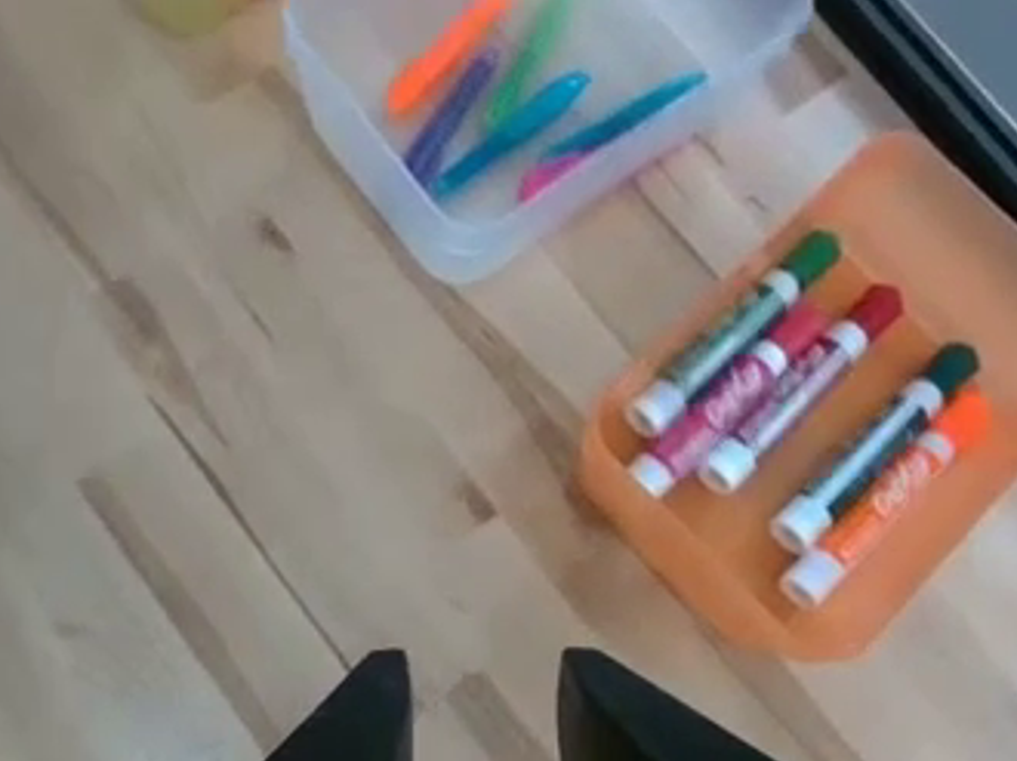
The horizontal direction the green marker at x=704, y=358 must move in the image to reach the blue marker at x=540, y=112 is left.
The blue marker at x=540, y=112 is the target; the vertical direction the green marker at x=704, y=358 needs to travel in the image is up.
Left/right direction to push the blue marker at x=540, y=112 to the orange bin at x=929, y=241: right.
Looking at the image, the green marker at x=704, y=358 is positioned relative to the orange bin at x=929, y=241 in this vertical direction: down.
